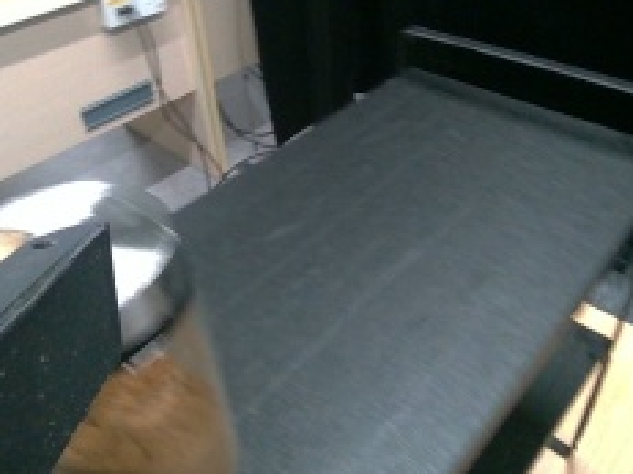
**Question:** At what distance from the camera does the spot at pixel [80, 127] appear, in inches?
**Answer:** Depth: 62.6 inches.

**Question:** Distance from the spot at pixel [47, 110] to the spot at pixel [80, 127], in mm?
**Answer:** Straight line: 103 millimetres.

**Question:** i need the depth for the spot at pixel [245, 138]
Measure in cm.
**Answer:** Depth: 201.5 centimetres.

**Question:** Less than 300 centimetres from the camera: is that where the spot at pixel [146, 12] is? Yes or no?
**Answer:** Yes

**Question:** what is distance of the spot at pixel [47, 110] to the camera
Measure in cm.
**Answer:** Close to 150.5 centimetres.

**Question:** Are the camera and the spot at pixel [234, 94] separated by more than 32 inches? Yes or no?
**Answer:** Yes

